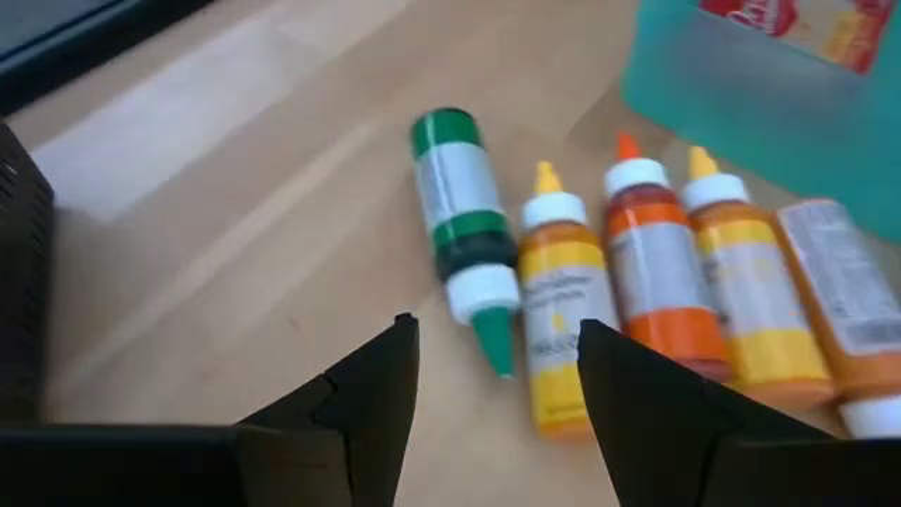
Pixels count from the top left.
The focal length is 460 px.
the white cap near 637,171 or the black basket near 26,192 closer to fingers
a) the white cap
b) the black basket
a) the white cap
Distance from the jaw tips to the green nozzle along the approach axis?
a) 5.7 cm
b) 11.4 cm
a) 5.7 cm
